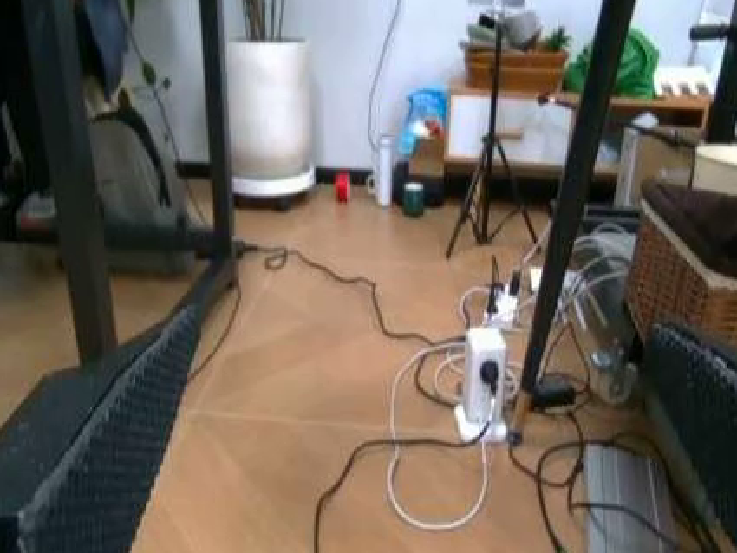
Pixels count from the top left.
[request] what is distance of the surface at 451,132 to the camera
Reply in plain English.
[reply] Approximately 2.26 m.
[request] What depth would a depth sensor at the camera report for the surface at 389,0? Reply in plain English.
[reply] It's roughly 2.47 m from the lens.
[request] Estimate the distance between the camera and the surface at 137,420. Reply in plain English.
[reply] It's 0.11 m away.
[request] Could you check which is nearer to the camera, the surface at 150,89 or the surface at 633,309? Reply in plain English.
[reply] Closer: the surface at 633,309
[request] Where along the depth axis is the surface at 176,51, counting from the camera? Reply in plain English.
[reply] 2.60 m or so.
[request] So how far away from us is the surface at 408,309 in this picture? Reply in plain English.
[reply] Depth: 1.60 m.
